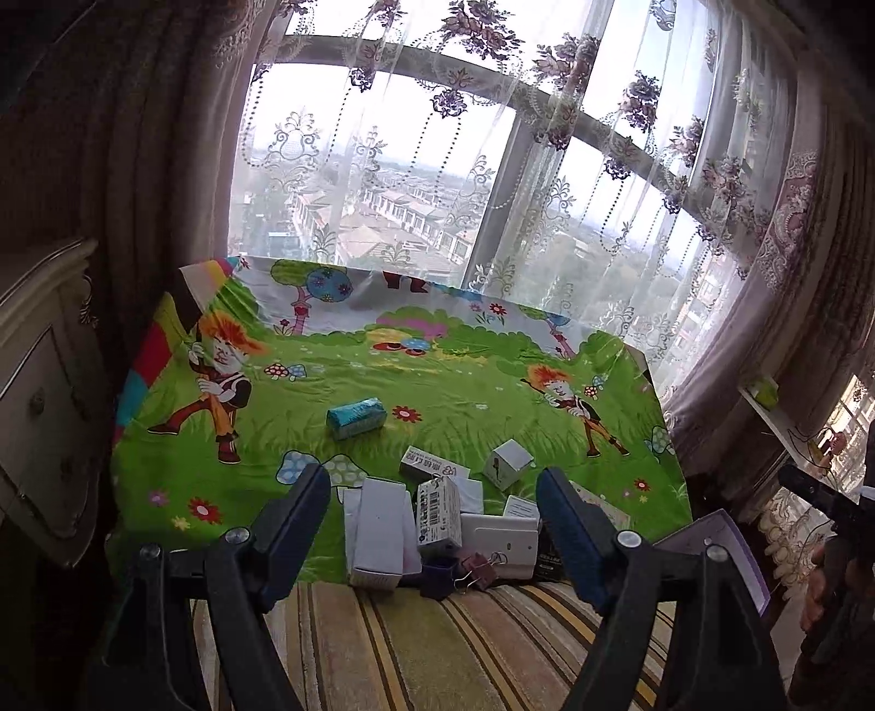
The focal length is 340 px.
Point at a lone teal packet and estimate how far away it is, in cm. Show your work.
Position in the image: (356, 418)
Opposite edges: (329, 427), (385, 408)
Size in the image = √((385 − 329)² + (427 − 408)²) = 59 px
True size ≈ 7.4 cm
Depth = focal length × true size / size in the image = 340 × 7.4 / 59 = 42.6 cm
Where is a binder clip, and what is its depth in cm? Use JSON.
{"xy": [481, 563], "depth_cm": 26.5}
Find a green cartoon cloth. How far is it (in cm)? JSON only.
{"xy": [465, 393], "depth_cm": 54.7}
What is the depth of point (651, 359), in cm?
100.5
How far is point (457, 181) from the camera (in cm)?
64.0
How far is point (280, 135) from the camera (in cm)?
50.8
